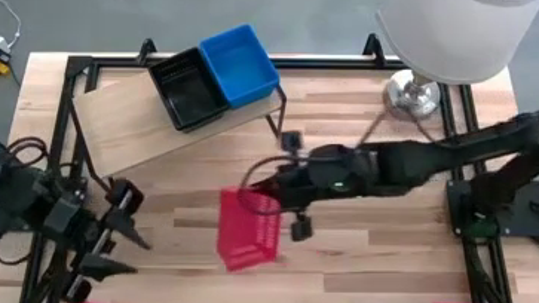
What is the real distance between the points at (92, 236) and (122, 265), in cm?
6.9
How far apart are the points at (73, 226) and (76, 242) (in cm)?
2.7
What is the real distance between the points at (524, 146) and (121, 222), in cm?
57.3
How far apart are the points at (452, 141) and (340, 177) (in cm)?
17.6
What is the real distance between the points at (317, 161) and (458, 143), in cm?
20.5
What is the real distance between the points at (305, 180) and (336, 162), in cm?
8.5
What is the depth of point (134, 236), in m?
0.67
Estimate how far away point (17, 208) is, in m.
0.66
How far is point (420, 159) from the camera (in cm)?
69.0
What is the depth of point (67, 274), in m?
0.64
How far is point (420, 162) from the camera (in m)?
0.69
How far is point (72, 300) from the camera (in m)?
0.66
